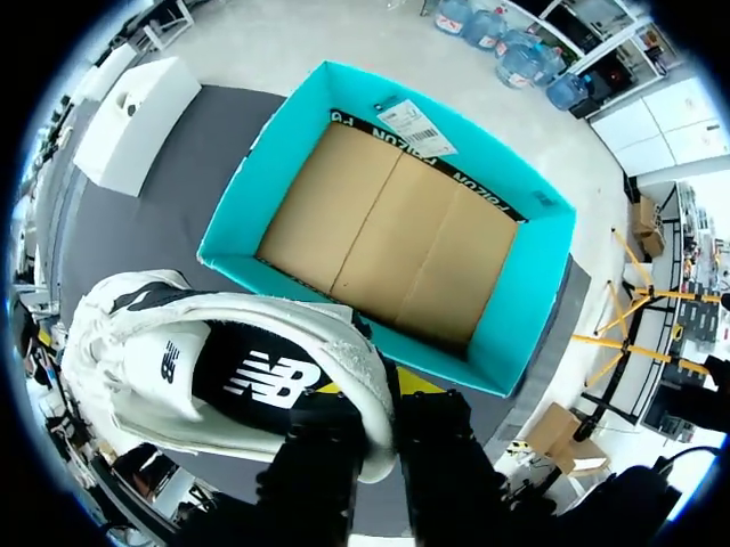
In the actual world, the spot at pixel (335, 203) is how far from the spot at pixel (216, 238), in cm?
~19.6 centimetres
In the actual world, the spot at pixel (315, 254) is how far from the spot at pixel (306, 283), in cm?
~4.7 centimetres
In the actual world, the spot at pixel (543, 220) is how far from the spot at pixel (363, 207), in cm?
~30.1 centimetres
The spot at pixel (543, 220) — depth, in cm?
~32.4 centimetres
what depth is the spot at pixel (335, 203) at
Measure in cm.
~36.1 centimetres
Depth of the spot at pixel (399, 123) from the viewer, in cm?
~29.0 centimetres
